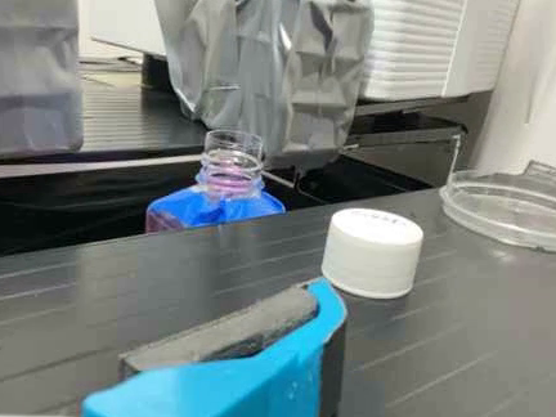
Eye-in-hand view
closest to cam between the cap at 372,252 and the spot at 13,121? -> The cap at 372,252.
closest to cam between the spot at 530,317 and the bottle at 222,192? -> The spot at 530,317.
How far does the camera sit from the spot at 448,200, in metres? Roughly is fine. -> 0.35 m.
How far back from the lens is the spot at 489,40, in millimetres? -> 640 mm.
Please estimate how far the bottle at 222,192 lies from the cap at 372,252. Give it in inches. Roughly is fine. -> 4 in.
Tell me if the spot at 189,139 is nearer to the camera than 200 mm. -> No.
